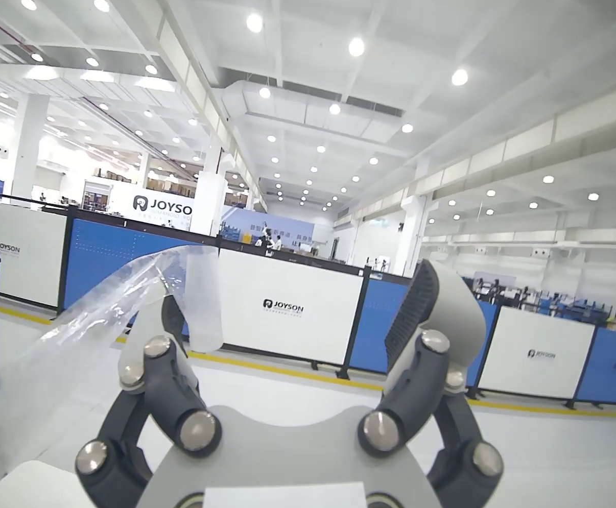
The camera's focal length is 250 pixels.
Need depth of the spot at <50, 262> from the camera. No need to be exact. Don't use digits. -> Seven feet.
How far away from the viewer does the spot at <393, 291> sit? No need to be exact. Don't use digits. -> Eight feet.
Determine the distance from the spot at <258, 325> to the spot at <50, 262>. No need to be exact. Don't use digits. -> Seven feet.
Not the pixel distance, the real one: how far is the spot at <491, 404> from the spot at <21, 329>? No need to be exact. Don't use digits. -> Fifteen feet.
